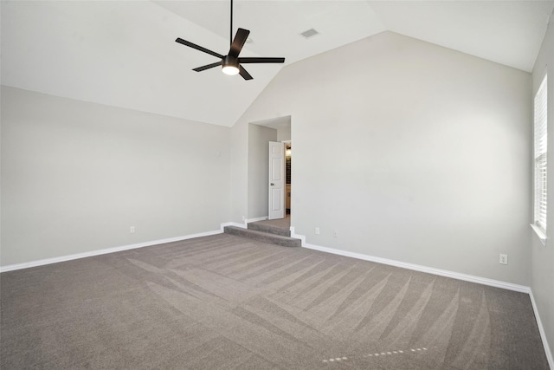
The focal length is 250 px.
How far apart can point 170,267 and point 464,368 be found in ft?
12.2

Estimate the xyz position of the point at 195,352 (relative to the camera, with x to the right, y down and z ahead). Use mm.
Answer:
(-649, 1326, 1990)

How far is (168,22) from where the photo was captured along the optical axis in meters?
3.78

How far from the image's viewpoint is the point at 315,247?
5.01m

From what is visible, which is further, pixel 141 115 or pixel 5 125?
pixel 141 115

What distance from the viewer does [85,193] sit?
14.7 feet

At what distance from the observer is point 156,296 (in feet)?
9.67

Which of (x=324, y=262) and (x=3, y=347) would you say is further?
(x=324, y=262)

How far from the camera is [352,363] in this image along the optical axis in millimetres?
1873

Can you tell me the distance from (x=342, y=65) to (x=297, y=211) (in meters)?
2.97

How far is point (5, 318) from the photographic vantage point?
2.48m

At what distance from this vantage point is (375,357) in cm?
194

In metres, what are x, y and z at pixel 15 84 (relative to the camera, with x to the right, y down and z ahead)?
(-3.95, -1.51, 3.78)

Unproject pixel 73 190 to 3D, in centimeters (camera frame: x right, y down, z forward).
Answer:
(-354, 9, 436)

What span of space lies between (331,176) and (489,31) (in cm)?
287

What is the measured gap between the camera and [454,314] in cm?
260

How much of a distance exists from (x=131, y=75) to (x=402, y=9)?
432cm

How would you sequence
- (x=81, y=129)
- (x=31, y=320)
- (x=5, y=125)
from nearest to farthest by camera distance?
(x=31, y=320), (x=5, y=125), (x=81, y=129)

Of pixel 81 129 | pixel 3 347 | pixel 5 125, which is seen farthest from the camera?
pixel 81 129

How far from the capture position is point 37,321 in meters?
2.43

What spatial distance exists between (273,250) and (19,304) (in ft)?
11.4

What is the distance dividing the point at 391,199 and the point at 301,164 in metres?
1.89

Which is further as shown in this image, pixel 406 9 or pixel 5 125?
pixel 5 125
